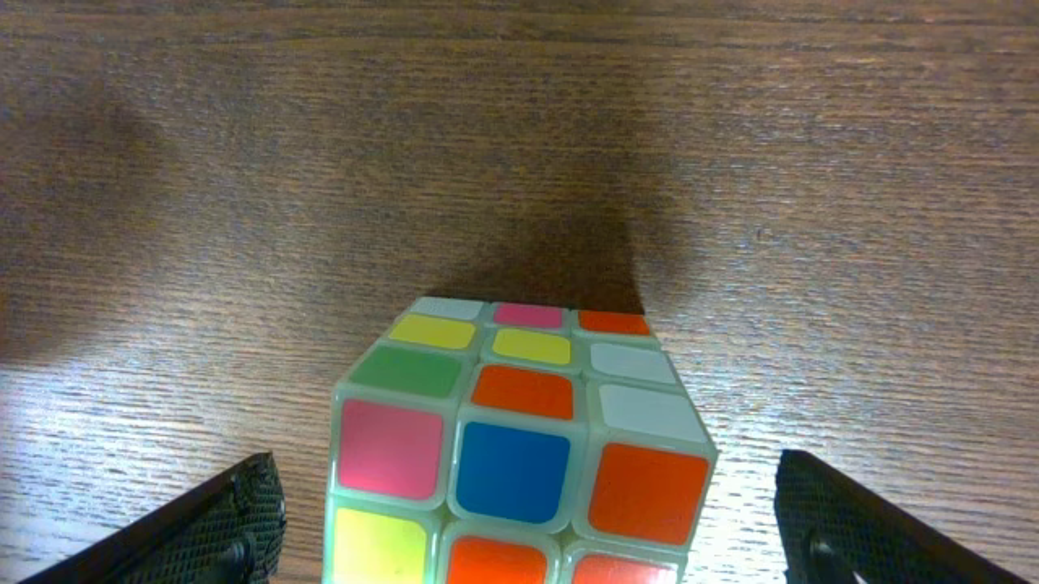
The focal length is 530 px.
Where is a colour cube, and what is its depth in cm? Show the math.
Position in the image: (525, 453)
Edge pixels: (331, 440), (710, 440)
Apparent size = 710 - 331 = 379 px
Actual size ≈ 5.4 cm
Depth = focal length * actual size / apparent size = 530 * 5.4 / 379 = 7.6 cm
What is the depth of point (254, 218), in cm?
12.9
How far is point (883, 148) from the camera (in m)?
0.11
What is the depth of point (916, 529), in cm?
6.5
